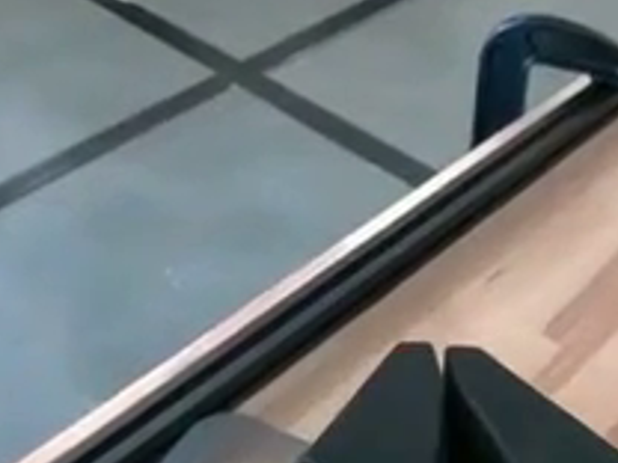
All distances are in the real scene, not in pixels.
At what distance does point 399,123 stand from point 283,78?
0.327 metres

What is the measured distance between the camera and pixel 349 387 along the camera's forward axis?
0.431 metres

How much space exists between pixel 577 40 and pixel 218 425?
0.331 metres

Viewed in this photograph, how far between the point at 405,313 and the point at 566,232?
0.105 m

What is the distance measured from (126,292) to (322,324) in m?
1.306

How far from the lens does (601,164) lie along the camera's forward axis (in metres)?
0.550

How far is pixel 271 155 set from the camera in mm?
2006

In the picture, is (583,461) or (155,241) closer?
(583,461)

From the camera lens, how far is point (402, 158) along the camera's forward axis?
77.90 inches

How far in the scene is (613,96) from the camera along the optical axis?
0.584 meters

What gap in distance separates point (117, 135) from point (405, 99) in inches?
25.01

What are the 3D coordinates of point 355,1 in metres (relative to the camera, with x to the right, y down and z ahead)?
(0.123, -0.601, 2.512)

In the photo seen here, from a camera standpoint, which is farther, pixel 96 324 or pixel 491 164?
pixel 96 324

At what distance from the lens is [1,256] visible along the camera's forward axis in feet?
5.956

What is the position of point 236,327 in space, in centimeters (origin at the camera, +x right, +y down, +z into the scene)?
(-3.3, 4.4, 44.8)

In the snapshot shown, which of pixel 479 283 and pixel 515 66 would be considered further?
pixel 515 66

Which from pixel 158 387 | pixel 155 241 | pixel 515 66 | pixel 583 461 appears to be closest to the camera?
pixel 583 461

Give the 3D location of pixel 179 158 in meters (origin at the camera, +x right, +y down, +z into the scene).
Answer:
(-0.266, -0.152, 2.026)

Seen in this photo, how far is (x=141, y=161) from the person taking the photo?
2025 millimetres

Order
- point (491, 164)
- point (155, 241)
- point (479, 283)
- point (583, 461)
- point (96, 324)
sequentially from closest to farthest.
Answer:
point (583, 461) → point (479, 283) → point (491, 164) → point (96, 324) → point (155, 241)

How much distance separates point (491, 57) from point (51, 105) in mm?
1753

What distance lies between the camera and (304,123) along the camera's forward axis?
2098 mm

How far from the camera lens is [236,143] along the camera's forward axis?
2052 millimetres
